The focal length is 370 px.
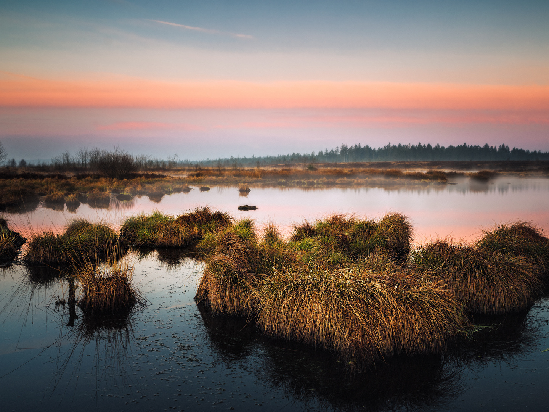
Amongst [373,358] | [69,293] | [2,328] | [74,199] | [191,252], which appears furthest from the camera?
[74,199]

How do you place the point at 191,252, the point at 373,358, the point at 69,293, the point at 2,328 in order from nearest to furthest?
1. the point at 373,358
2. the point at 2,328
3. the point at 69,293
4. the point at 191,252

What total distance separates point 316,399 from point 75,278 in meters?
7.37

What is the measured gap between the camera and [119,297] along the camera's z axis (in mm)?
7754

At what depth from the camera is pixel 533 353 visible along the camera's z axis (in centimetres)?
583

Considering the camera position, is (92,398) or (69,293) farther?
(69,293)

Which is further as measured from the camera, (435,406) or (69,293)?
(69,293)

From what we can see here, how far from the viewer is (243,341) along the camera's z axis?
6374mm

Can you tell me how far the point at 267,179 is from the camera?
201 ft

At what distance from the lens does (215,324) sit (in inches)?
280

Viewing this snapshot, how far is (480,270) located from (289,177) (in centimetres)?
5358

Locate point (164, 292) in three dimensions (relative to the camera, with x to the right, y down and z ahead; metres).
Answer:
(-2.63, 2.06, 8.92)

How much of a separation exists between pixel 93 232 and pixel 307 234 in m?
7.24

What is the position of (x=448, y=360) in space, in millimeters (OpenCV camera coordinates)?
(2675, 2370, 5618)

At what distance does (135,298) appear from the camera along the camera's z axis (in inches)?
320

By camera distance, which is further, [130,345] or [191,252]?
[191,252]

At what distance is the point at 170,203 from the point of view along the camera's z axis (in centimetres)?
2966

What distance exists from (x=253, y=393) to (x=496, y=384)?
3.34 meters

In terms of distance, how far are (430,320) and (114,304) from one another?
6080 mm

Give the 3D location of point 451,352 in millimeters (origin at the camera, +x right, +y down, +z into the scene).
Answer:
(2820, 2339, 5846)

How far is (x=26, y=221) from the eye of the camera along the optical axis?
61.4 ft

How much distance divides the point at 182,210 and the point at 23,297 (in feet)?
50.1

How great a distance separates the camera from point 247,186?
159 feet
